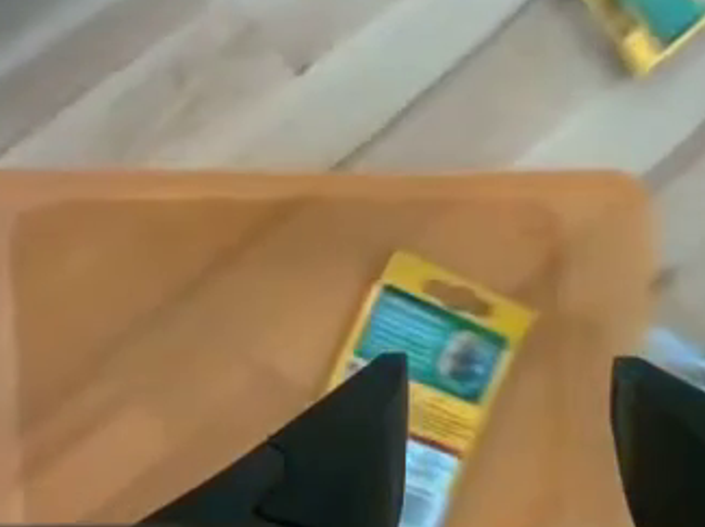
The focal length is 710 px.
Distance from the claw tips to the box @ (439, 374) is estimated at 0.201 m.
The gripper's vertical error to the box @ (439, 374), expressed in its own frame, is 0.096 m down.
